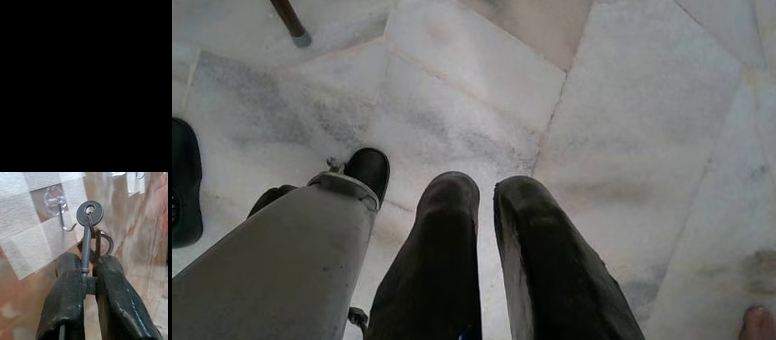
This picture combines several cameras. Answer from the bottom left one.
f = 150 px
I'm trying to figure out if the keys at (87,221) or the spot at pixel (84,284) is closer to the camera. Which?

the spot at pixel (84,284)

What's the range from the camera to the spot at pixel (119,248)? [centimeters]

22.9 cm

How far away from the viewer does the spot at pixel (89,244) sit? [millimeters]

107 mm

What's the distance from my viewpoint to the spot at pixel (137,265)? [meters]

0.323 m

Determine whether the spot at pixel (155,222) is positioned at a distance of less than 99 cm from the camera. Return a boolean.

true

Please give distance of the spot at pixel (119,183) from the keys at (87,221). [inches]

4.6 in

